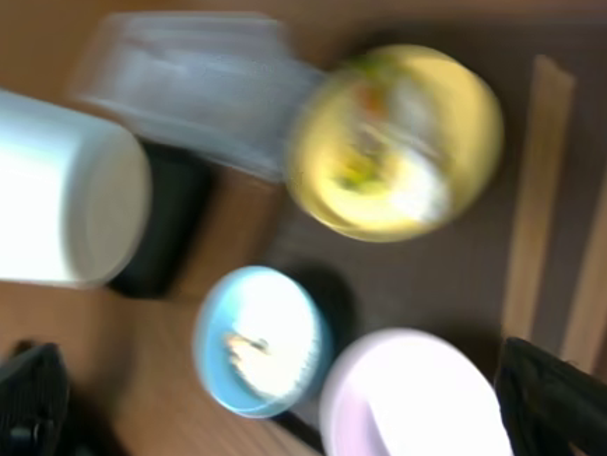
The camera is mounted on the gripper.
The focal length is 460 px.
Along the gripper's forward direction, how far do the fingertips have left to the blue bowl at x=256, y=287?
=> 11.2 inches.
Is the blue bowl further left than the gripper is?
=> Yes.
